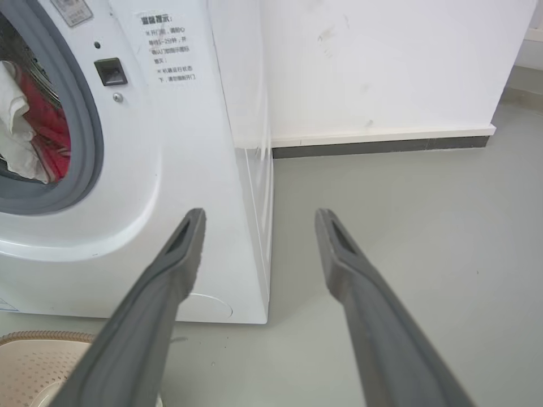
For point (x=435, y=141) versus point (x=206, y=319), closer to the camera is point (x=206, y=319).
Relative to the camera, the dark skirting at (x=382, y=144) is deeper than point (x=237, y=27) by 604mm.
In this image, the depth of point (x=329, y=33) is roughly 709mm.
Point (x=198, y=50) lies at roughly 204mm from the camera.
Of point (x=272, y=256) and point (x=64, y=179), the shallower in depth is point (x=64, y=179).
